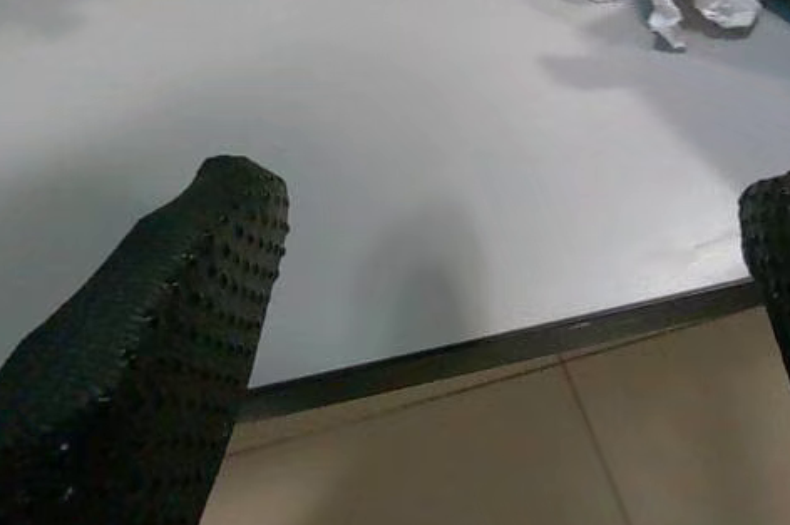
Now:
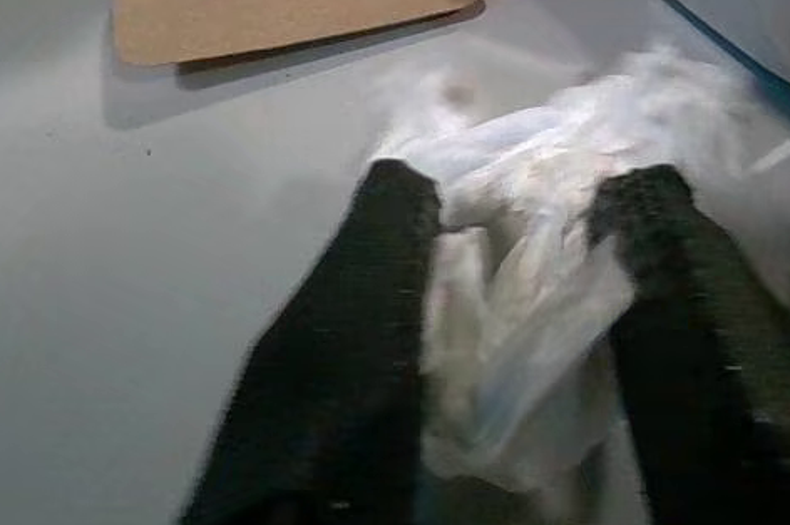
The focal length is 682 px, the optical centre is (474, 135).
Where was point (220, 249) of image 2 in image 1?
out of view
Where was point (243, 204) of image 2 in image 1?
out of view
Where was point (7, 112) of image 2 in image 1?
out of view
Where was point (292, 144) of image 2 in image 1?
out of view
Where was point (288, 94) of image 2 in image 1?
out of view
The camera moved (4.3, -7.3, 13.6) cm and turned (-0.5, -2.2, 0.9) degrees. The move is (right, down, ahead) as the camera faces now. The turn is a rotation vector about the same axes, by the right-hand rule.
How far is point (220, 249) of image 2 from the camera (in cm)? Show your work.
Match in image 1: out of view, so can't triangulate
Depth by eye ≈ 11.2 cm
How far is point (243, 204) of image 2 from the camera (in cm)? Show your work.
Match in image 1: out of view, so can't triangulate
Depth by eye ≈ 11.8 cm
